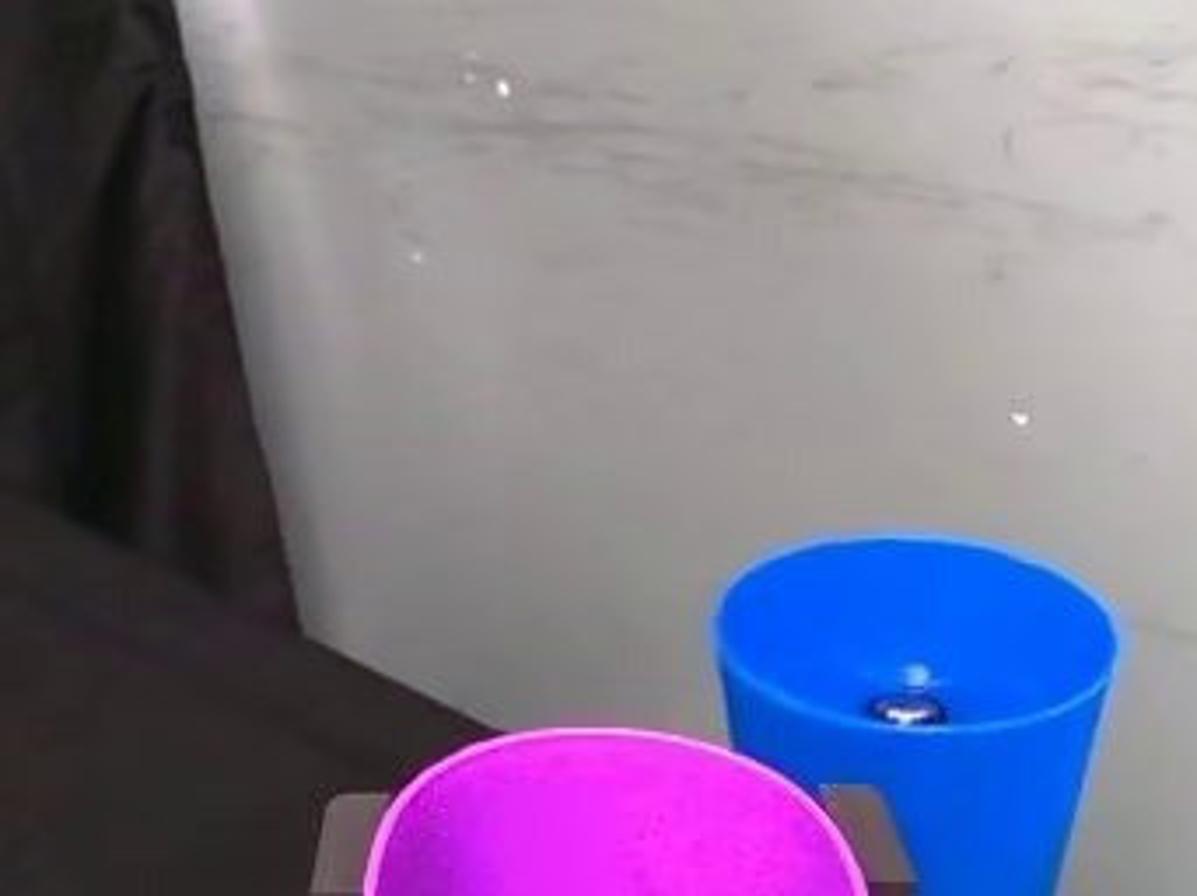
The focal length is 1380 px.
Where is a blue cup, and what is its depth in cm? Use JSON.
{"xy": [918, 670], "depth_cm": 25.1}
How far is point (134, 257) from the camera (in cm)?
92.8
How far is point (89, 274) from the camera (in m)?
0.903
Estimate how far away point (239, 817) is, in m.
0.472
